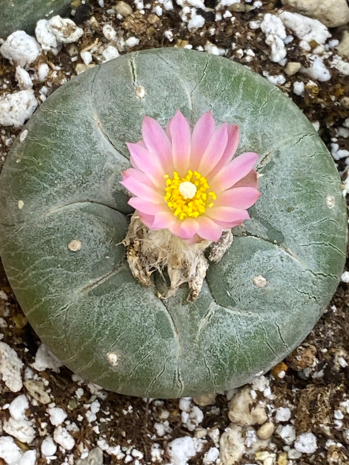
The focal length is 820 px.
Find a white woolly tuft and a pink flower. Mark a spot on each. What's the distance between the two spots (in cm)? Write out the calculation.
White woolly tuft: pixel (170, 256), depth: about 14.3 cm
Pink flower: pixel (190, 178), depth: about 13.8 cm
Offset across the image: about 1.4 cm
Depth offset = 14.3 - 13.8 = 0.5 cm
Distance = sqrt(offset across the image^2 + depth offset^2) = sqrt(1.4^2 + 0.5^2) = 1.5 cm
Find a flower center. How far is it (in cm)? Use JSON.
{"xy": [188, 195], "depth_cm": 13.0}
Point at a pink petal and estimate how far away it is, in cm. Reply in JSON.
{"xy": [180, 142], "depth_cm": 13.5}
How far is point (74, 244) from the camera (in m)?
0.153
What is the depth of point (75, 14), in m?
0.204
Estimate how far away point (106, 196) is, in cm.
15.5
